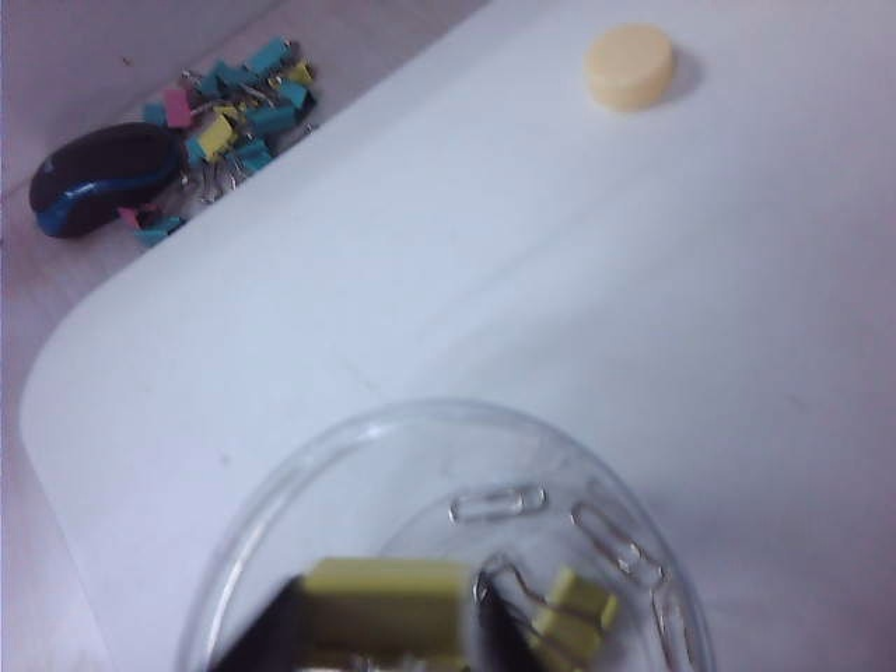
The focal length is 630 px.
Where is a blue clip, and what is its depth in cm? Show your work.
Pixel: (272, 55)
Opposite edges: (252, 71), (288, 43)
Size in pixels = sqrt((288 - 252)**2 + (71 - 43)**2) = 46 px
True size ~ 3.1 cm
Distance = focal length * true size / size in pixels = 630 * 3.1 / 46 = 42.5 cm
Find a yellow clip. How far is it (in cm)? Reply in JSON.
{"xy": [570, 626], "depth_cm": 16.0}
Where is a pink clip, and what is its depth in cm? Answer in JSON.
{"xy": [178, 118], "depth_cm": 41.3}
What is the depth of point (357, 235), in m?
0.257
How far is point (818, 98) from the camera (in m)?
0.218
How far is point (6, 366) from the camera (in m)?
0.378
